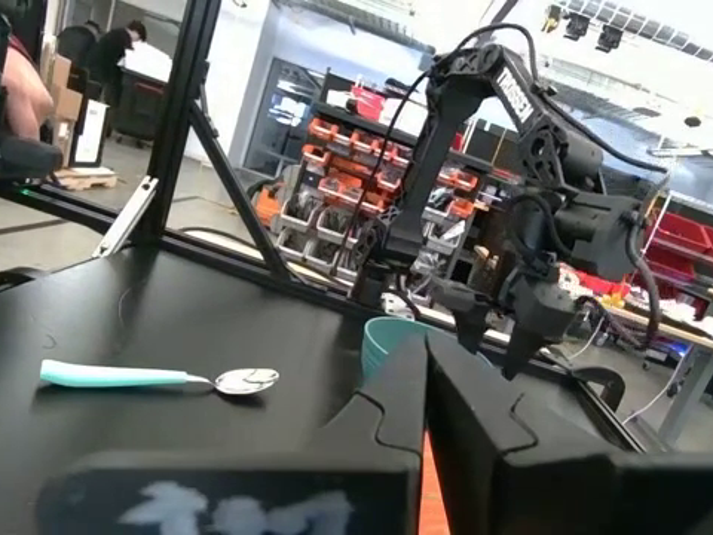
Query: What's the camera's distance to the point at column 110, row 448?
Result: 13.4 inches
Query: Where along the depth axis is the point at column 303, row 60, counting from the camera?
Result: 196.4 inches
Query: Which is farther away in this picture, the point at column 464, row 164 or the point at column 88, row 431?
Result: the point at column 464, row 164
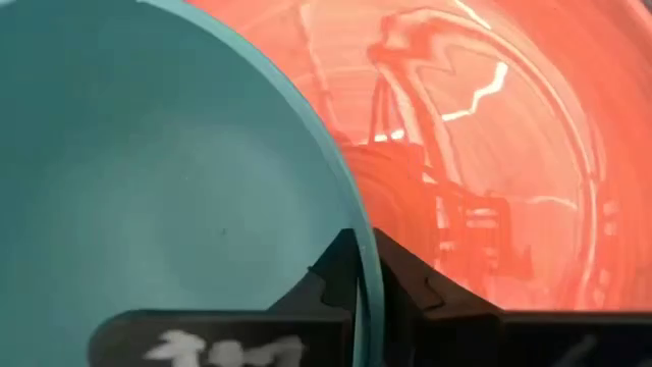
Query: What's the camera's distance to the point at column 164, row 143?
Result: 5.0 inches
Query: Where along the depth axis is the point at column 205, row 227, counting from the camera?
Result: 5.1 inches
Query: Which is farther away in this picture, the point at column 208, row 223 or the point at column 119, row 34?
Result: the point at column 208, row 223
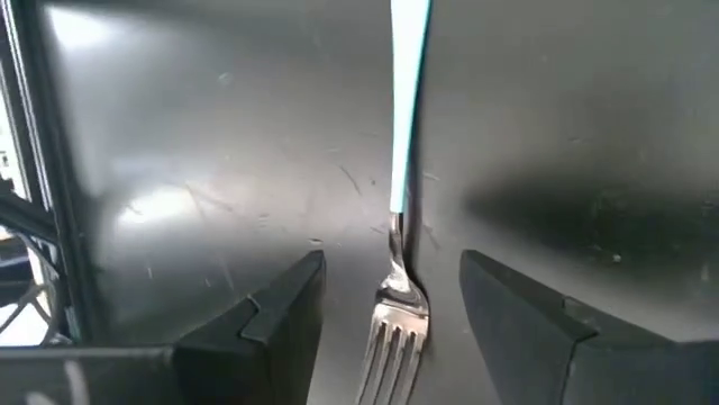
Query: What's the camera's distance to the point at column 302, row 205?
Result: 7.1 inches
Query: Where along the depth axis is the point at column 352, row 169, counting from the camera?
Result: 6.4 inches
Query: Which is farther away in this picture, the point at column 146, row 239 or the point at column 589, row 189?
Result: the point at column 146, row 239
